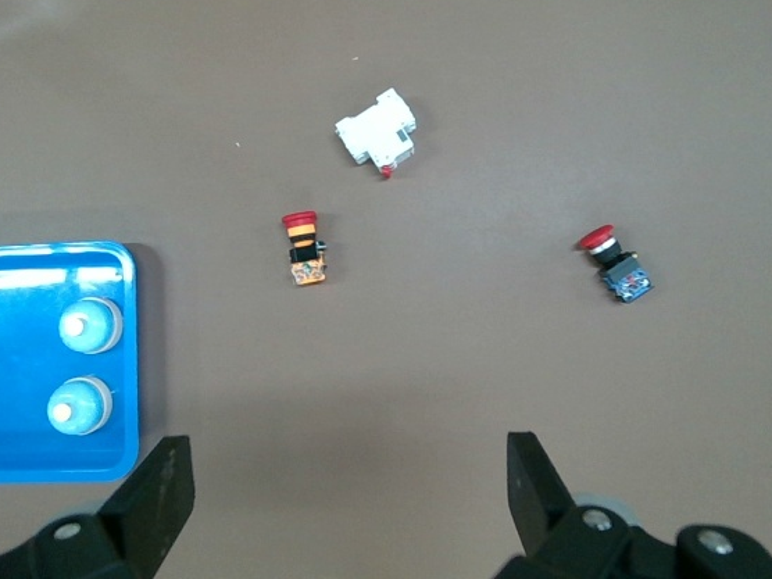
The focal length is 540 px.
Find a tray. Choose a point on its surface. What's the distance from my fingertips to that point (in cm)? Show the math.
Where the fingertips would meet: pixel (349, 443), depth ≈ 16.4 cm
Tray: pixel (3, 297), depth ≈ 63.3 cm
Forward = object depth - fingertip depth = 63.3 - 16.4 = 46.9 cm
Right of the fingertips ≈ -44.3 cm
Down from the fingertips ≈ 0.0 cm
Total distance = √(forward² + right² + down²) = √(46.9² + (-44.3)² + 0.0²) = 64.5 cm
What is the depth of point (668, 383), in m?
0.56
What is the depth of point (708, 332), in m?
0.56
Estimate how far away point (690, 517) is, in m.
0.55
